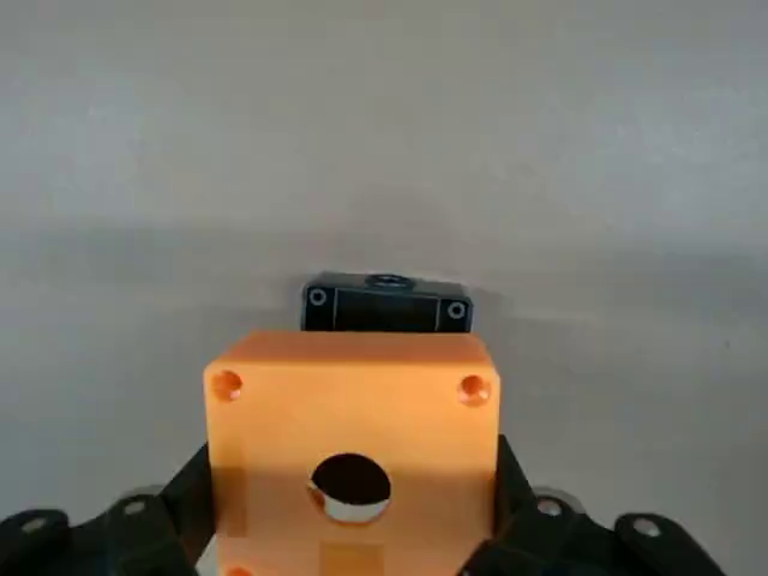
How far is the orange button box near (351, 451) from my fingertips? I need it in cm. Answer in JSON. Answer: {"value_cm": 3.8}
